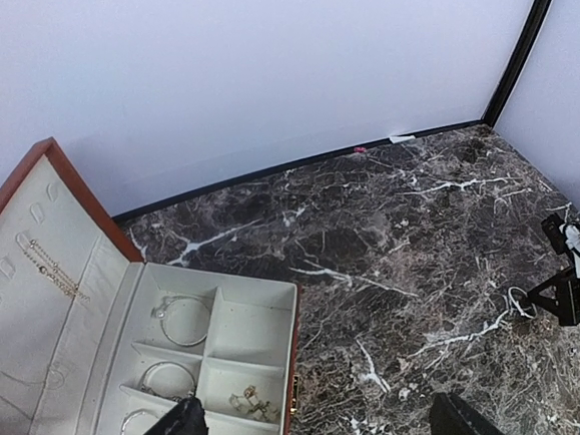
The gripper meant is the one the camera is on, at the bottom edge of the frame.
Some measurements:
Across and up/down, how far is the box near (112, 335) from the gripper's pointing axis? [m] Left: 0.196 m, down: 0.118 m
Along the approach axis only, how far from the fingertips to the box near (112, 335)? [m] 0.156 m
